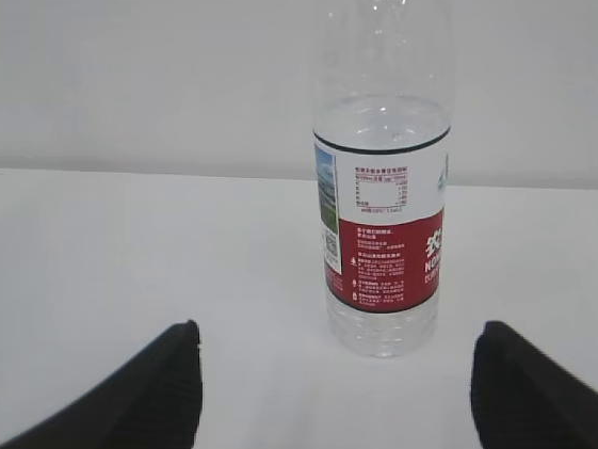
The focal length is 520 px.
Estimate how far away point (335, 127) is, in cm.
21.7
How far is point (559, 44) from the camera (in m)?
0.37
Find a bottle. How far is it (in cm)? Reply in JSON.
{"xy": [382, 73], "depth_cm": 20.8}
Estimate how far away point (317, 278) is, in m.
0.34
